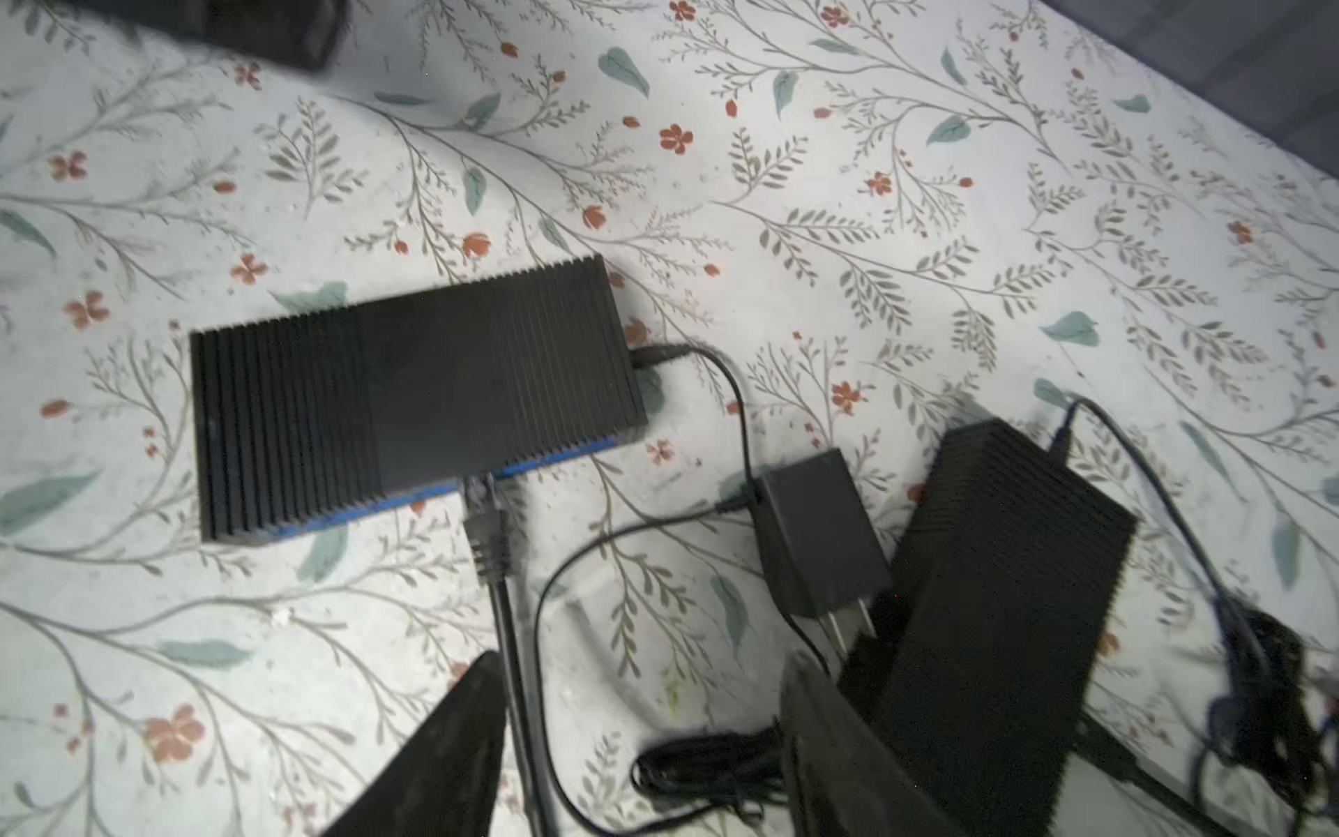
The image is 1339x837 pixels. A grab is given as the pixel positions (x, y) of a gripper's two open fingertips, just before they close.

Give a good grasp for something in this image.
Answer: [[686, 542], [858, 472]]

